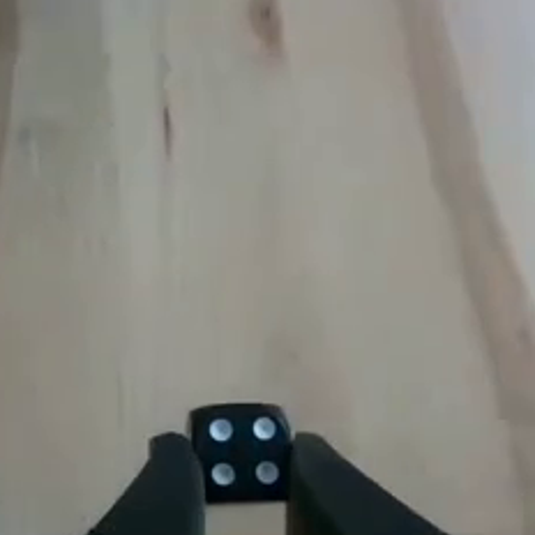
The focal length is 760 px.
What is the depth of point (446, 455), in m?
0.157
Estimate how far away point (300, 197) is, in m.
0.172
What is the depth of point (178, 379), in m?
0.155
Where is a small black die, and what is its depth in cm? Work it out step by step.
Position in the image: (238, 430)
Edges: (240, 404), (240, 501)
Size in pixels = 501 − 404 = 97 px
Physical size ≈ 1.4 cm
Depth = focal length × physical size ÷ size in pixels = 760 × 1.4 ÷ 97 = 11.0 cm
